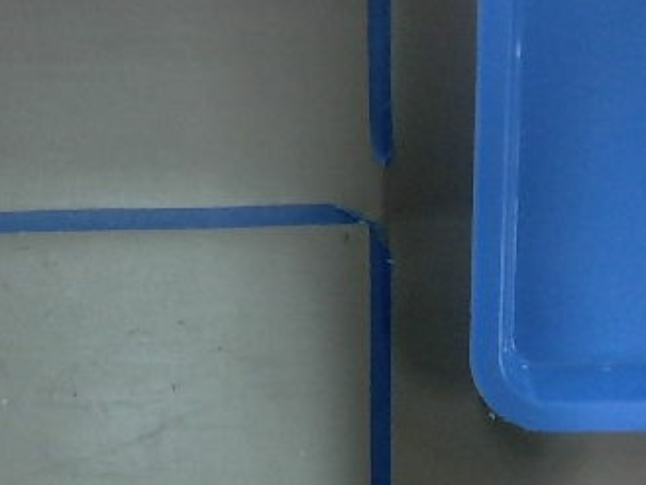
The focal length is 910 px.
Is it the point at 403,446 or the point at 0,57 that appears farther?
the point at 403,446

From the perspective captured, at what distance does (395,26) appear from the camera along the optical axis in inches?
16.63

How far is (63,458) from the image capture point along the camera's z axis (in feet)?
1.482

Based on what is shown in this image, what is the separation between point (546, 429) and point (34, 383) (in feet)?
0.816

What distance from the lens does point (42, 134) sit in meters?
0.427

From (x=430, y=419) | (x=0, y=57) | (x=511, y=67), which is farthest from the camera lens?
(x=430, y=419)

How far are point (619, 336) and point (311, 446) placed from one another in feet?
0.525

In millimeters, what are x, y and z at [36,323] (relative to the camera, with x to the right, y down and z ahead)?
(-141, 39, 440)

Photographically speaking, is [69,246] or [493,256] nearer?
[493,256]

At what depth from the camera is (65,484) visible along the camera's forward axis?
0.454 metres

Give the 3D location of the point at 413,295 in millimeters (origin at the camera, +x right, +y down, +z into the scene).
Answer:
(44, 26, 442)

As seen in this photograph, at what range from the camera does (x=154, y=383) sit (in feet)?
1.465

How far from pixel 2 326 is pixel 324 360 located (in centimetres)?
15.9

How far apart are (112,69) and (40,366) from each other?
0.488ft

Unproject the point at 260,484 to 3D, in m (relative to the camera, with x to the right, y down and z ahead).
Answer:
(-0.032, 0.123, 0.456)

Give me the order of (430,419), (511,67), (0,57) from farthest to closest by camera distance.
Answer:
(430,419) > (0,57) > (511,67)

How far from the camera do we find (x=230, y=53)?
1.388 ft

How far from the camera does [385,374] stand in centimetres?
44.8

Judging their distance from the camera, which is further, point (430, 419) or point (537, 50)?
point (430, 419)

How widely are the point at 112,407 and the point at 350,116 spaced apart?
0.605 ft

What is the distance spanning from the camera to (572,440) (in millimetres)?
455

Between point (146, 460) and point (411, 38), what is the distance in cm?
24.3

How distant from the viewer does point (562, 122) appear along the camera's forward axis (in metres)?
0.428
